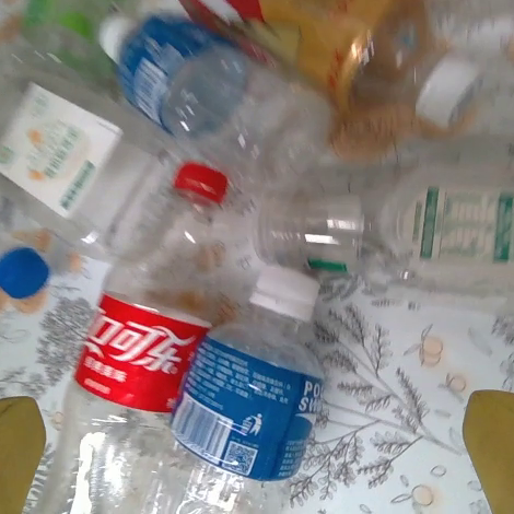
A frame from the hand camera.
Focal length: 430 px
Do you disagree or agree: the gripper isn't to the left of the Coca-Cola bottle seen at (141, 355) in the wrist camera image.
Agree.
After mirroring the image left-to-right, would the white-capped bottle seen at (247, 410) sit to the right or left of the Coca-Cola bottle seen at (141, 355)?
Left.
